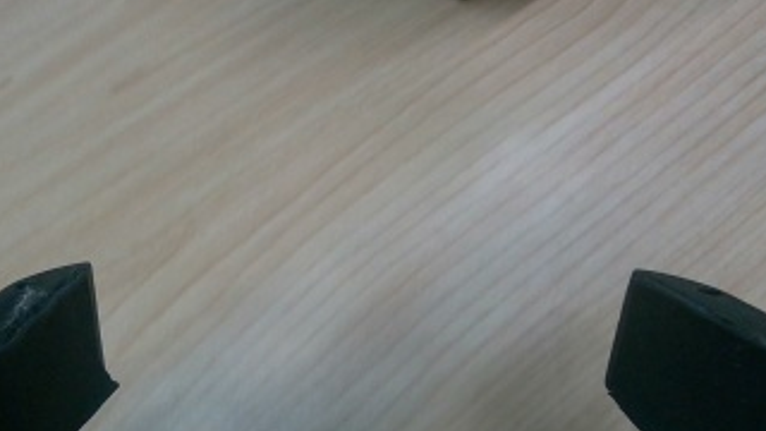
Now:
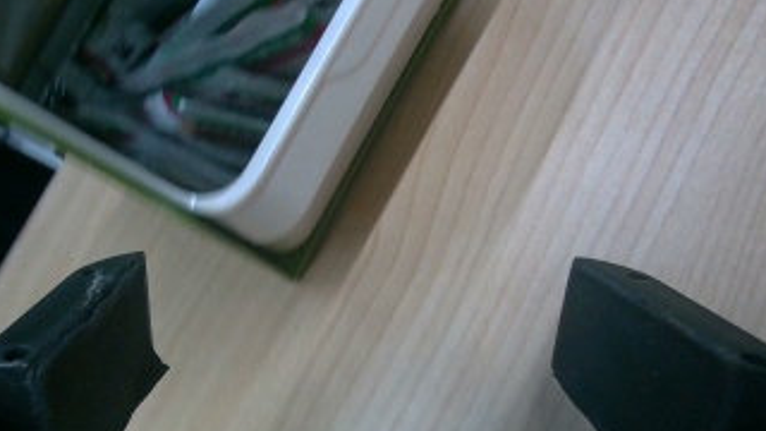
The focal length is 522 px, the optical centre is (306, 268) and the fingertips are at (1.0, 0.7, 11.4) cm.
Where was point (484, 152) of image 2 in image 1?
out of view
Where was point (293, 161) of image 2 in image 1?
out of view
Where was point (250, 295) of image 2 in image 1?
[385, 6]
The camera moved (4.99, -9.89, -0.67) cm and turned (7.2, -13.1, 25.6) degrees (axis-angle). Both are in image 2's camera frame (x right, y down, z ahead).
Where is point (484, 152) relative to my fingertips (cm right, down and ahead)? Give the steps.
Match in image 1: out of view, so can't triangulate
Depth ≈ 16.2 cm
Right of the camera = (x - centre x) × depth / focal length = (484 - 306) × 16.2 / 522 = 5.5 cm
Down from the camera = (y - centre y) × depth / focal length = (152 - 268) × 16.2 / 522 = -3.6 cm
Offset = (right, down, depth) - fingertips = (5.5, -3.6, 16.2) - (1.0, 0.7, 11.4) = (4.5, -4.3, 4.8) cm
If I closed now, would that point be between the fingertips? no
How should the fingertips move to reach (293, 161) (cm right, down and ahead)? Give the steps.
Match in image 1: out of view, so can't triangulate
Depth ≈ 12.8 cm
Right of the camera = (x - centre x) × depth / focal length = (293 - 306) × 12.8 / 522 = -0.3 cm
Down from the camera = (y - centre y) × depth / focal length = (161 - 268) × 12.8 / 522 = -2.6 cm
Offset = (right, down, depth) - fingertips = (-0.3, -2.6, 12.8) - (1.0, 0.7, 11.4) = (-1.3, -3.3, 1.4) cm
If I closed now, would that point be between the fingertips? no
